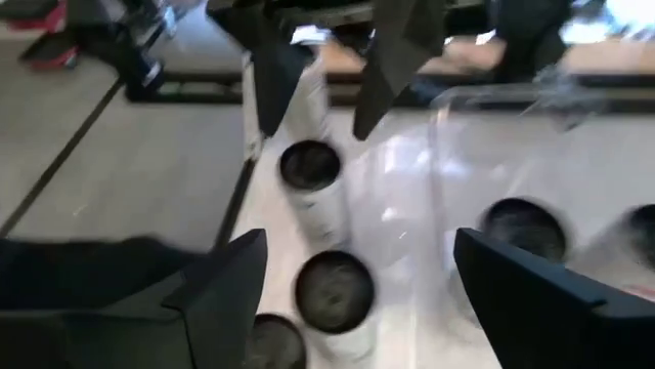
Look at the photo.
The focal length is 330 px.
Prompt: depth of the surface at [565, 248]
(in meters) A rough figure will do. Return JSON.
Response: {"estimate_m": 0.21}

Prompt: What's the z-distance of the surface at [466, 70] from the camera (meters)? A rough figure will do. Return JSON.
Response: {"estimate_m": 0.51}

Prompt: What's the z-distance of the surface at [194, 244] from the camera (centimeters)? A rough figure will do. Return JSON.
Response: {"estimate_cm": 43}

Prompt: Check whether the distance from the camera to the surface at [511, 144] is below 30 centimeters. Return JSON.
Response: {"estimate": false}

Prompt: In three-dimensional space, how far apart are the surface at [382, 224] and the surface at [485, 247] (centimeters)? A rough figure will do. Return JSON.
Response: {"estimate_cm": 32}

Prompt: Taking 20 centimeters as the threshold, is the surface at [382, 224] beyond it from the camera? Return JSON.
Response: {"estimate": true}

